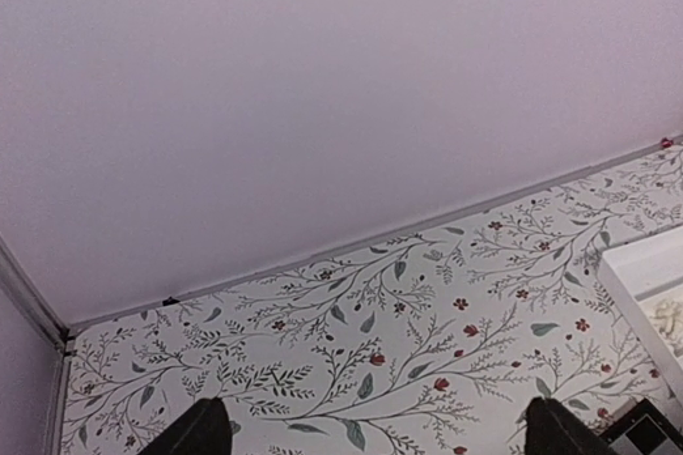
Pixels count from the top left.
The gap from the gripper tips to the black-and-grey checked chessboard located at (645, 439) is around 37 cm.
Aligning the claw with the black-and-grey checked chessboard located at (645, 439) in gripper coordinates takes 24 cm right and 24 cm down.
